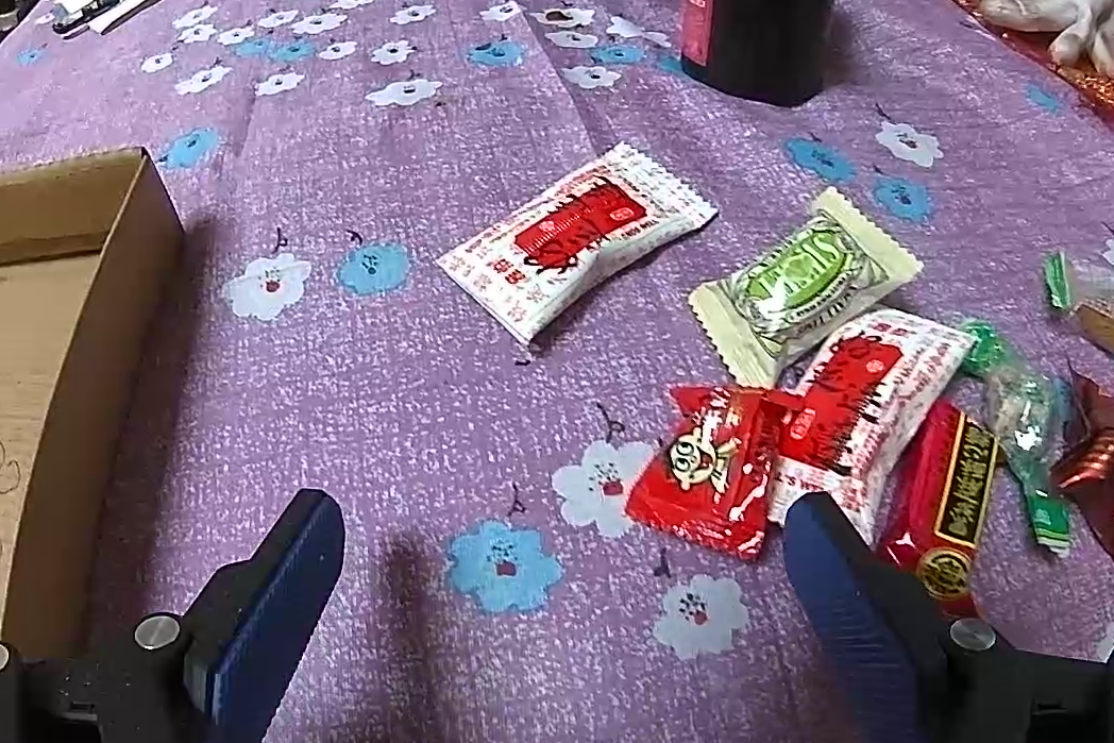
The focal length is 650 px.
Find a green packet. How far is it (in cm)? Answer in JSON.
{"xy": [776, 307], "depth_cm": 15.0}
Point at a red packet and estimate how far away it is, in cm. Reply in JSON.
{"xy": [706, 485], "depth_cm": 12.8}
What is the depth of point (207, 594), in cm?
7.7
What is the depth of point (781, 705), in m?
0.109
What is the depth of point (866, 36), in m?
0.245
